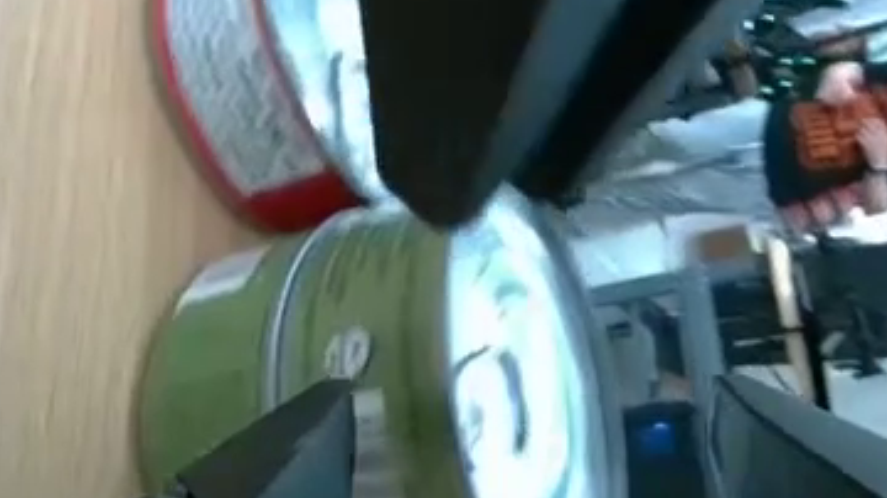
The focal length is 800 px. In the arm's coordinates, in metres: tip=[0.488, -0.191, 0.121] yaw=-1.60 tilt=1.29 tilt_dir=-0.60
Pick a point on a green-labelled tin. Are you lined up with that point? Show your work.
Green-labelled tin: at (378, 422)
Going straight down, the gripper lands at: (437, 436)
Error right in the picture ≈ -0.002 m
Error up in the picture ≈ 0.003 m
Picture right, in the arm's axes = (cos(yaw), sin(yaw)) = (cos(-1.60), sin(-1.60)) = (-0.029, -1.000)
Picture up, in the arm's axes = (-sin(yaw), cos(yaw)) = (1.000, -0.029)
Move = error right * picture right + error up * picture up = -0.002 * (-0.029, -1.000) + 0.003 * (1.000, -0.029) = (0.003, 0.002) m
Target = tip + move = (0.488, -0.191) + (0.003, 0.002) = (0.491, -0.189) m
Distance to move = sqrt(0.003^2 + 0.002^2) = 0.004 m
Lined up (within 0.02 m)? 0.004 < 0.02, so yes
